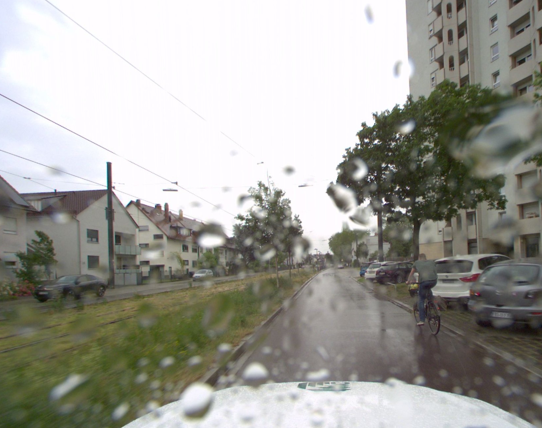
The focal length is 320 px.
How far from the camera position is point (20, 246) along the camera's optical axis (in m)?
29.1

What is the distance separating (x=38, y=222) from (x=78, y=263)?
5729 mm

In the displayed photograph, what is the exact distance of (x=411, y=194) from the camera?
55.1 feet

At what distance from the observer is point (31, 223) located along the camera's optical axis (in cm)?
3652

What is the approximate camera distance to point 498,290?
5.43 m

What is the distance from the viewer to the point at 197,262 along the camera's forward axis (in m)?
55.4

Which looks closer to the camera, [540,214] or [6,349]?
[6,349]

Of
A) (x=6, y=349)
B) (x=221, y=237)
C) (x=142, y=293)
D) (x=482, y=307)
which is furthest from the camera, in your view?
(x=221, y=237)

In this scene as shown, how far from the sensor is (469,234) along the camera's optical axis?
28.5m

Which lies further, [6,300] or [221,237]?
[221,237]

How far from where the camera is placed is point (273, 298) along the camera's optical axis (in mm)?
11602

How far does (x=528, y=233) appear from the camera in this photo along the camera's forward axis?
81.0ft

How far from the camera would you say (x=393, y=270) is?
64.3 ft

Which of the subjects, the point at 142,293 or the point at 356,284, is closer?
the point at 142,293

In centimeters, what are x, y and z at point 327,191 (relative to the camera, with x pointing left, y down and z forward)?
(-299, -111, 1658)

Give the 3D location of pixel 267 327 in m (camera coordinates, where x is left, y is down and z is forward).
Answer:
(0.07, 2.63, 7.32)

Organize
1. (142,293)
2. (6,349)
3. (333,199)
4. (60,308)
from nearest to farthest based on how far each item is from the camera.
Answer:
(6,349), (60,308), (333,199), (142,293)

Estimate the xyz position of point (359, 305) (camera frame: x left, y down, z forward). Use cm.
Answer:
(-315, 318, 1069)

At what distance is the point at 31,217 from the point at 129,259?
11407 millimetres

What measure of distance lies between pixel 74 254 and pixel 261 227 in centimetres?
2595

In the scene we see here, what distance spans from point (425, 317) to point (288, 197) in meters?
13.2

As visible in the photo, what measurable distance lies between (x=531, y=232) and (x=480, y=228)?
14.2 feet

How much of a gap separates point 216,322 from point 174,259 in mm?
49383
